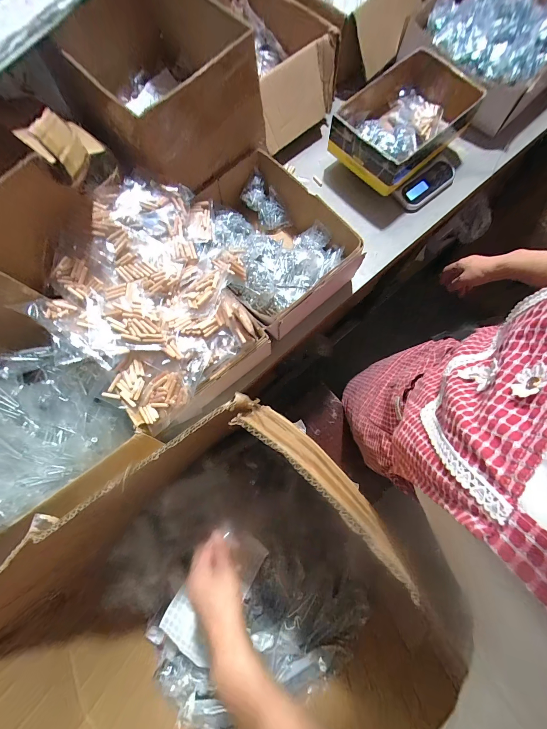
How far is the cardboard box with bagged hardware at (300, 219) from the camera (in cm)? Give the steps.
Edges: (223, 173), (326, 300)
True size ≈ 31.5 cm
Size in the image = √((326 − 223)² + (300 − 173)²) = 164 px
Focal length ≈ 280 px
Distance = focal length × true size ÷ size in the image = 280 × 31.5 ÷ 164 = 53.8 cm
